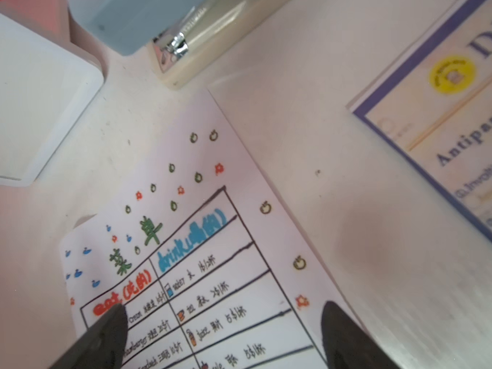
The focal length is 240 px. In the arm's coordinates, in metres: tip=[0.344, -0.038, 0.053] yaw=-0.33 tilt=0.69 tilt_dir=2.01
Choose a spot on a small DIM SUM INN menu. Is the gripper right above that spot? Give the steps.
Small DIM SUM INN menu: pixel (475, 104)
Going straight down, the gripper lands at: (266, 279)
Gap right in the image: about 0.082 m
Gap up in the image: about 0.076 m
Image right, in the arm's axes = (cos(yaw), sin(yaw)) = (cos(-0.33), sin(-0.33)) = (0.946, -0.324)
Image up, in the arm's axes = (-sin(yaw), cos(yaw)) = (0.324, 0.946)
Move = gap right * image right + gap up * image up = 0.082 * (0.946, -0.324) + 0.076 * (0.324, 0.946) = (0.102, 0.045) m
Target = tip + move = (0.344, -0.038) + (0.102, 0.045) = (0.446, 0.007) m
Length of the move = sqrt(0.102^2 + 0.045^2) = 0.111 m
Lined up (within 0.02 m)? 0.111 >= 0.02, so no
